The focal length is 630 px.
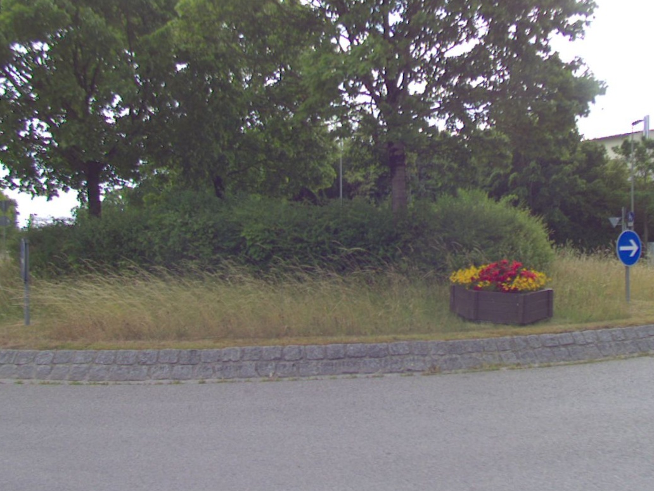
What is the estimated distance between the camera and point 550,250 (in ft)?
42.8

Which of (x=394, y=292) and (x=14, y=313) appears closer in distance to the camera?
(x=14, y=313)

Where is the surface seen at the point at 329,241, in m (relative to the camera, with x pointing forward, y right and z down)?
(10.80, 0.06, -0.07)

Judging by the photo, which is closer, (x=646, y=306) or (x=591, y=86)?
(x=646, y=306)

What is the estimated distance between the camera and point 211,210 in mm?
10986

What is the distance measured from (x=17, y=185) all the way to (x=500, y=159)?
1211 cm

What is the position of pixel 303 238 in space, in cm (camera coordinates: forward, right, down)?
(1074, -38, -11)

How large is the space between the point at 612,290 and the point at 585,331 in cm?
224

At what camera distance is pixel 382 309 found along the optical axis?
7.61 m

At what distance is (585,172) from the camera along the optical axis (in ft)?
129

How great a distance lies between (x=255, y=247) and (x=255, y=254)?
0.41ft

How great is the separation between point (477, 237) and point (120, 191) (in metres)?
6.49

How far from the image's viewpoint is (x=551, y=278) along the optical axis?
8.21 meters

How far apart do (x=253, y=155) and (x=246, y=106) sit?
338 inches

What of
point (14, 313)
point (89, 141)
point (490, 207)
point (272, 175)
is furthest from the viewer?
point (272, 175)

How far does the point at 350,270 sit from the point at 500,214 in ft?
12.4

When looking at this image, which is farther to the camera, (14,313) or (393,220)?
(393,220)

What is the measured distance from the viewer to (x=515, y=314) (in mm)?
7693

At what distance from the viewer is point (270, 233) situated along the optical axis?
10660 millimetres

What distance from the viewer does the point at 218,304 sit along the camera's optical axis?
7664mm

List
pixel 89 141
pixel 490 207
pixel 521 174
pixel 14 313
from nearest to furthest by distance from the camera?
pixel 14 313, pixel 490 207, pixel 89 141, pixel 521 174

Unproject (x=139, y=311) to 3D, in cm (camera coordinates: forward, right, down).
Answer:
(754, -219, 75)

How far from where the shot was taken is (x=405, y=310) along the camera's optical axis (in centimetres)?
762
